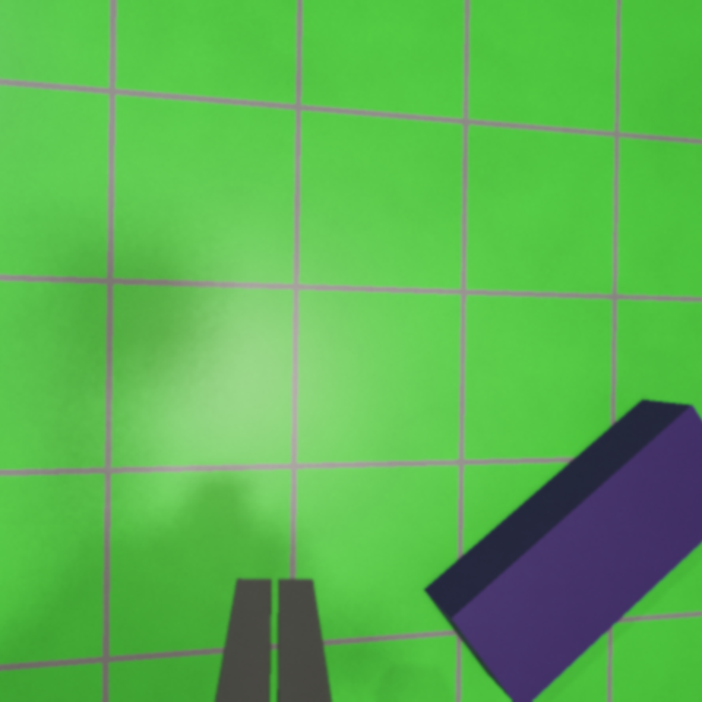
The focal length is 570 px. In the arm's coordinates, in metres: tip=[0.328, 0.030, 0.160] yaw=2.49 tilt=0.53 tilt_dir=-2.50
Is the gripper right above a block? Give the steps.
Block: pixel (588, 546)
Spot straight below the gripper: (239, 504)
Error right in the picture ≈ 0.096 m
Error up in the picture ≈ -0.011 m
Picture right, in the arm's axes = (cos(yaw), sin(yaw)) = (cos(2.49), sin(2.49)) = (-0.795, 0.606)
Picture up, in the arm's axes = (-sin(yaw), cos(yaw)) = (-0.606, -0.795)
Move = error right · picture right + error up · picture up = 0.096 · (-0.795, 0.606) + (-0.011) · (-0.606, -0.795) = (-0.070, 0.067) m
New position = tip + move = (0.328, 0.030) + (-0.070, 0.067) = (0.258, 0.097) m
Distance to move = √((-0.070)² + 0.067²) = 0.097 m
Lined up (within 0.02 m)? 0.097 ≥ 0.02, so no
